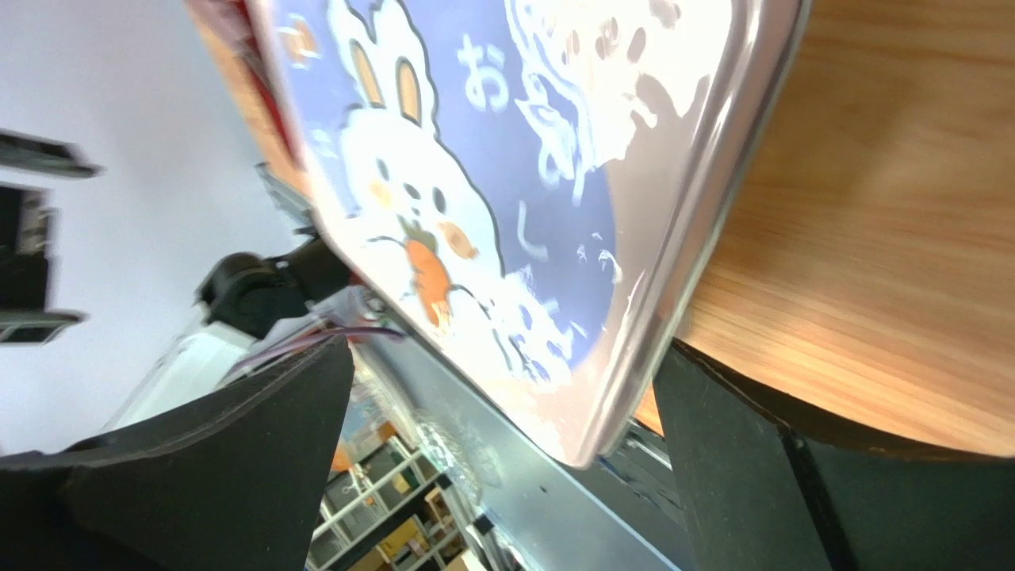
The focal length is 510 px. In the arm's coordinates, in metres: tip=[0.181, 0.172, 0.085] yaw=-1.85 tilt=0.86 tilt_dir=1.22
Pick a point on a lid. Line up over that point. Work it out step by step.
Lid: at (534, 274)
Spot straight below the gripper: (537, 314)
Offset right in the image ~ -0.004 m
Offset up in the image ~ 0.013 m
Image right, in the arm's axes = (cos(yaw), sin(yaw)) = (cos(-1.85), sin(-1.85)) = (-0.276, -0.961)
Image up, in the arm's axes = (-sin(yaw), cos(yaw)) = (0.961, -0.276)
Move = offset right * image right + offset up * image up = -0.004 * (-0.276, -0.961) + 0.013 * (0.961, -0.276) = (0.014, 0.000) m
Goal = tip + move = (0.181, 0.172) + (0.014, 0.000) = (0.195, 0.172) m
Distance to move = sqrt(0.014**2 + 0.000**2) = 0.014 m
Lined up before the move (within 0.02 m)? 0.014 < 0.02, so yes
